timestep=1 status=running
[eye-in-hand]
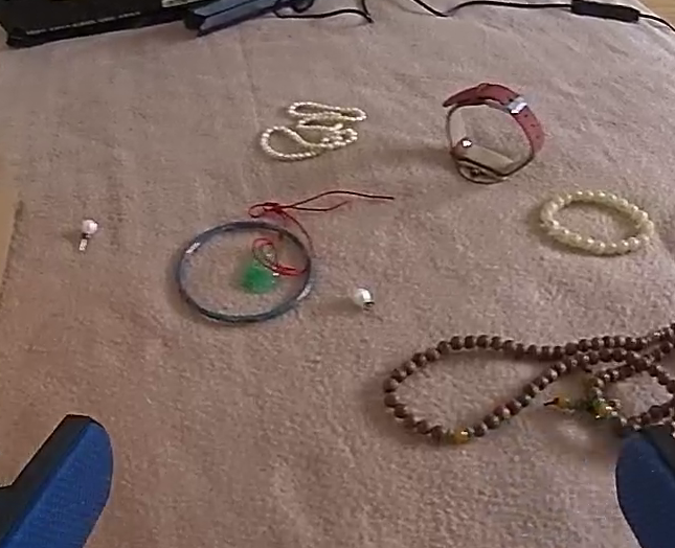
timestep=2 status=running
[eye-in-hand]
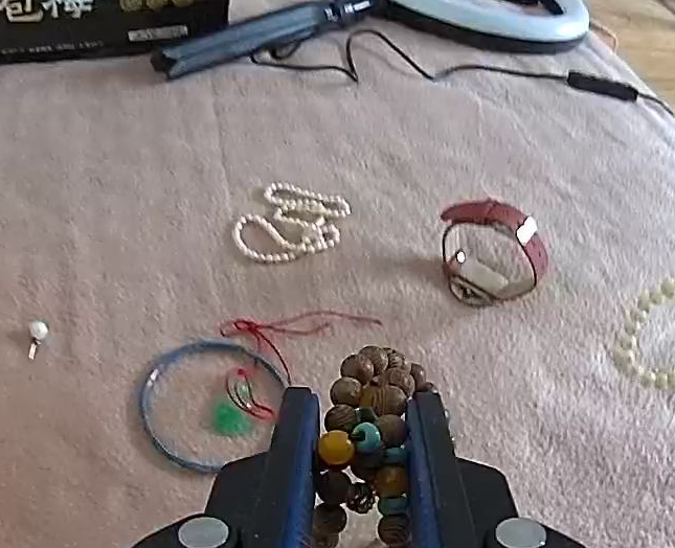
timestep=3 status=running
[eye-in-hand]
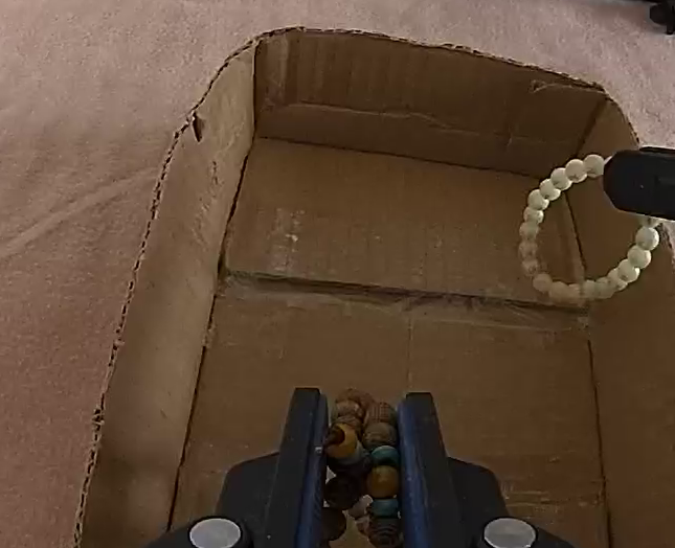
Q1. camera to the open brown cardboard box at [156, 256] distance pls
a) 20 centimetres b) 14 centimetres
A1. a) 20 centimetres

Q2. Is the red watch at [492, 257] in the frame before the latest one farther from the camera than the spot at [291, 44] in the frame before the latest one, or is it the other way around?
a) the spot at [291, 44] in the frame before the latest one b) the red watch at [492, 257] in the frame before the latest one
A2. a) the spot at [291, 44] in the frame before the latest one

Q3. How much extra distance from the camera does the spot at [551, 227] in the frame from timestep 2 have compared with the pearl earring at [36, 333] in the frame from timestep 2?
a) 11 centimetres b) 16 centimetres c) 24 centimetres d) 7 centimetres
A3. a) 11 centimetres

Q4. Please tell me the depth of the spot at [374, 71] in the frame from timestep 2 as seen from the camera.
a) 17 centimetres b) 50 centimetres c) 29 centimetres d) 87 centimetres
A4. b) 50 centimetres

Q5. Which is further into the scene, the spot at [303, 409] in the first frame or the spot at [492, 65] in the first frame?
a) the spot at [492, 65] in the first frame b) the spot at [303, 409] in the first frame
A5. a) the spot at [492, 65] in the first frame

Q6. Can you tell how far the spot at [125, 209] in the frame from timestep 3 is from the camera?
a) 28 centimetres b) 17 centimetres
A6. a) 28 centimetres

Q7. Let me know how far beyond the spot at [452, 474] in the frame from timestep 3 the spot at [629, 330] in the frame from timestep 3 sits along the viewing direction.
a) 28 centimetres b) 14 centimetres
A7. b) 14 centimetres

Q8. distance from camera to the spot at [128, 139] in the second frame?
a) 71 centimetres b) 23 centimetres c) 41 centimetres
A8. c) 41 centimetres

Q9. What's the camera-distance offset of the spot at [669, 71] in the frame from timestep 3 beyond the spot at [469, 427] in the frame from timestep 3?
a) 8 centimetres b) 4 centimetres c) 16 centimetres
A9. c) 16 centimetres

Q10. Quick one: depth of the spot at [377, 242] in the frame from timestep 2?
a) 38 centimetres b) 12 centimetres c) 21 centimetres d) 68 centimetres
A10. a) 38 centimetres

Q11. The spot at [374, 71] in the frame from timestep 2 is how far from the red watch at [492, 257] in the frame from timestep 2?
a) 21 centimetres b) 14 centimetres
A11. a) 21 centimetres

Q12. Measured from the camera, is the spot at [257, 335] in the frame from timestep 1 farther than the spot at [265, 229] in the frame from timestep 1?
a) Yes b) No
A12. b) No

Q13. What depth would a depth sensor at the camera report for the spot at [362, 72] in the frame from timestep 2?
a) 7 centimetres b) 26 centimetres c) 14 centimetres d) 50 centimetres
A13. d) 50 centimetres

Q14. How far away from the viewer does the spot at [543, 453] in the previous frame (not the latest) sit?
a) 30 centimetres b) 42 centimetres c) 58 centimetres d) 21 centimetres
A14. a) 30 centimetres

